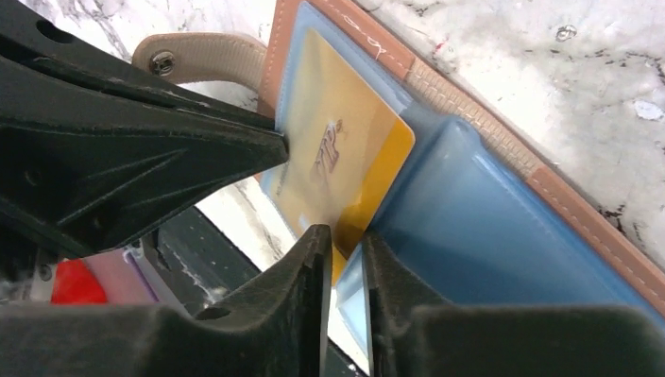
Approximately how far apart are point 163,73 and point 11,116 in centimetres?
6.4

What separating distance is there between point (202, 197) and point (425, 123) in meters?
0.094

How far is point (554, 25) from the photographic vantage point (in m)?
0.086

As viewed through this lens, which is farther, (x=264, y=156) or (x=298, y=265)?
(x=264, y=156)

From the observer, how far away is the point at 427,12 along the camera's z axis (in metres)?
0.108

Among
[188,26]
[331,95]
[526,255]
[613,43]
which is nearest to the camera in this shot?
[613,43]

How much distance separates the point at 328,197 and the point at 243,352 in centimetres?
10.4

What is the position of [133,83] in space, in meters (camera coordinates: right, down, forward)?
(-0.063, -0.034, 0.134)

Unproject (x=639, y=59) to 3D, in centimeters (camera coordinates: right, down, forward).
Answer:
(6.1, -2.6, 7.7)

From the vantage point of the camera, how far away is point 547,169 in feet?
0.310

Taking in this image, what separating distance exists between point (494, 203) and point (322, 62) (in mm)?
69

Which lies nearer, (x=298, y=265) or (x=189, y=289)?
(x=298, y=265)

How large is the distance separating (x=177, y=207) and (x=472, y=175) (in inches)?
4.37

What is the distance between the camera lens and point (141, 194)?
0.510 feet

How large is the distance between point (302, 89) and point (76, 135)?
7.0 centimetres

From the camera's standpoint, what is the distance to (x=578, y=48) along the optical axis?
0.084 meters

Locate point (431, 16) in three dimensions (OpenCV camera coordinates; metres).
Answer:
(0.027, -0.046, 0.108)

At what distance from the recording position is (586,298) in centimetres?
9.1

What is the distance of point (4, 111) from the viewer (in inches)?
4.14

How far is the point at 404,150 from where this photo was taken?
113mm

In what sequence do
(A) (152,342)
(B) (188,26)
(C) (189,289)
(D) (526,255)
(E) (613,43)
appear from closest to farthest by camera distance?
(A) (152,342) < (E) (613,43) < (D) (526,255) < (B) (188,26) < (C) (189,289)

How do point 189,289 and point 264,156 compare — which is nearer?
point 264,156

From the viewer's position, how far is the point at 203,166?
0.153 meters
